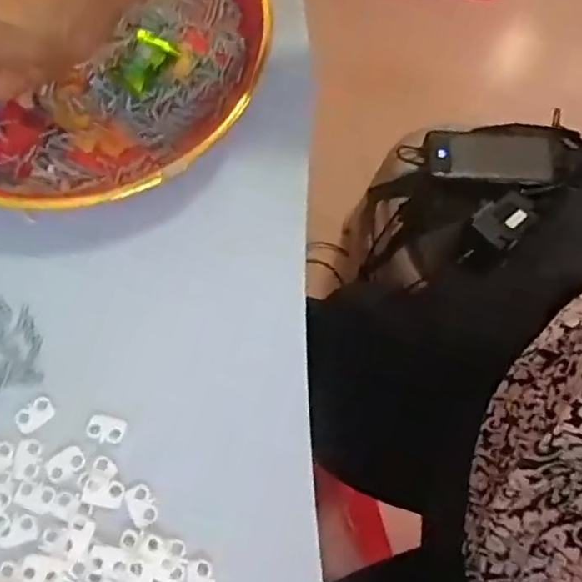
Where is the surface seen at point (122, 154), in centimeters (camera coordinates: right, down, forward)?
(-9.4, -7.5, 35.0)

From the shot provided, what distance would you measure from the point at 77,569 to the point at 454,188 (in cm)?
64.0

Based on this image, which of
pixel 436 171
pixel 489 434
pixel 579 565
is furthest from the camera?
pixel 436 171

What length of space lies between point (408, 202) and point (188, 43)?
464mm

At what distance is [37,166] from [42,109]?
0.126ft

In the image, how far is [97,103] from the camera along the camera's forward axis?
14.03 inches

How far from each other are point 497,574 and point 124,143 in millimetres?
315

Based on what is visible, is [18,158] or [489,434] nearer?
[18,158]

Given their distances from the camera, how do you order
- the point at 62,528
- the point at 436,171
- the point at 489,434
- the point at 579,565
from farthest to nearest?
the point at 436,171 > the point at 489,434 > the point at 579,565 > the point at 62,528

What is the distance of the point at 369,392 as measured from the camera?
1.893ft

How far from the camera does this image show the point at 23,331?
0.320 meters

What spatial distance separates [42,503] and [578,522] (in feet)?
0.885

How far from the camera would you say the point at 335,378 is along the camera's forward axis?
0.580 meters

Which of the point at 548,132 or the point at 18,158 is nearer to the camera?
the point at 18,158

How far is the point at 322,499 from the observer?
1.746ft

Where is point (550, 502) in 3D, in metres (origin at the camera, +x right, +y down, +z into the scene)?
(0.134, 0.110, 0.336)

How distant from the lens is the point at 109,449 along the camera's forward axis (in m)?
0.301

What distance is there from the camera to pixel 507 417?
412 millimetres

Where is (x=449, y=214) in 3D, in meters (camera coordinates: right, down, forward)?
(0.195, -0.094, 0.794)

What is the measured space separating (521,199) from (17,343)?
59.5 centimetres

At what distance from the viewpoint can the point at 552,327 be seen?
1.408ft

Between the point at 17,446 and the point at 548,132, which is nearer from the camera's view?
the point at 17,446

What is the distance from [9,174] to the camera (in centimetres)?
34.1
